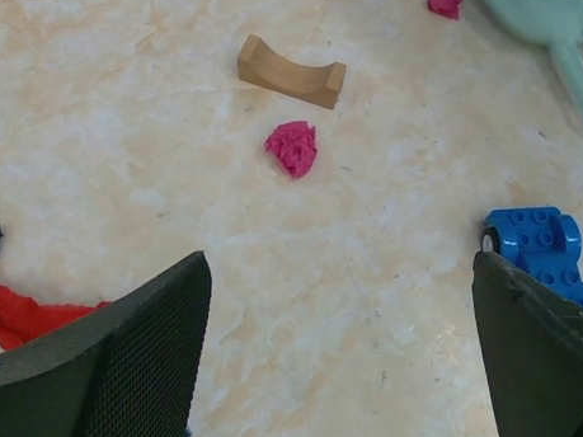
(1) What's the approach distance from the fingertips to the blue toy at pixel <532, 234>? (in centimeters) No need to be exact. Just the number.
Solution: 13
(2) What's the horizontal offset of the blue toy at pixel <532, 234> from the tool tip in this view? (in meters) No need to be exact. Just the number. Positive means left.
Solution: -0.13
